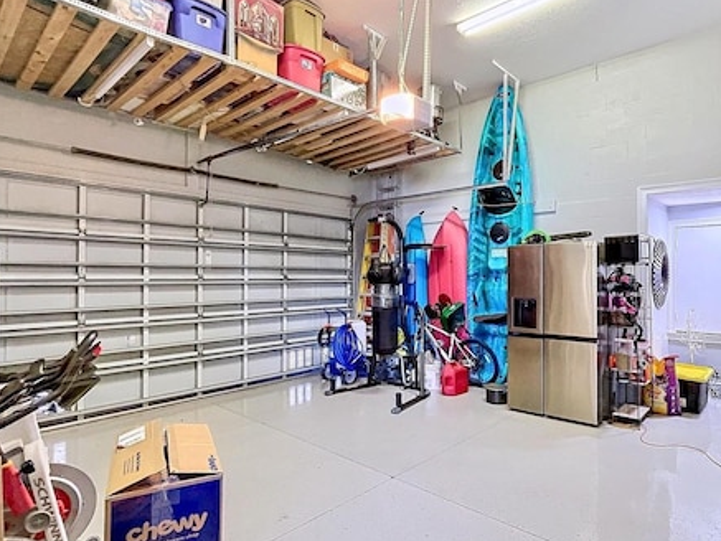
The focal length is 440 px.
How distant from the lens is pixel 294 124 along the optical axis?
4.73m

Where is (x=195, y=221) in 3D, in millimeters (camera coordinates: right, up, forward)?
(-1856, 556, 5247)

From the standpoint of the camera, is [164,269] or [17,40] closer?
[17,40]

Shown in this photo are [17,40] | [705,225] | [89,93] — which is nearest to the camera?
[17,40]

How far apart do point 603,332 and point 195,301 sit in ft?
14.3

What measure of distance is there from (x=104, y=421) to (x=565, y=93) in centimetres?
597

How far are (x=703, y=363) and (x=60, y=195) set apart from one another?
23.7 feet

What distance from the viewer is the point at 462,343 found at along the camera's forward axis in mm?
5343

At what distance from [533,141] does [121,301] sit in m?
4.97

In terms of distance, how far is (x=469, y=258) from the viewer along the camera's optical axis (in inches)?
215

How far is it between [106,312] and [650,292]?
5.51m

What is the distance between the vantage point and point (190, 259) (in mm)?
5224

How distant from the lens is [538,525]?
88.9 inches

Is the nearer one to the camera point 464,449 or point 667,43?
point 464,449

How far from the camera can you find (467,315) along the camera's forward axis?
547 centimetres

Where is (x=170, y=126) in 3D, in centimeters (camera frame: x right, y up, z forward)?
(-203, 157, 501)

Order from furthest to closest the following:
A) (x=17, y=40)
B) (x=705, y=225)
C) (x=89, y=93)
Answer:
(x=705, y=225), (x=89, y=93), (x=17, y=40)

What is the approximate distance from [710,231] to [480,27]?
3.67 metres

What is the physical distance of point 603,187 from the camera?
4610 millimetres

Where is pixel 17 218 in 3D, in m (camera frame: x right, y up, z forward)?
(-3.01, 0.46, 4.23)

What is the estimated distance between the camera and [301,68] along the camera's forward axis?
3.80 m

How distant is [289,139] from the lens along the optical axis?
503cm
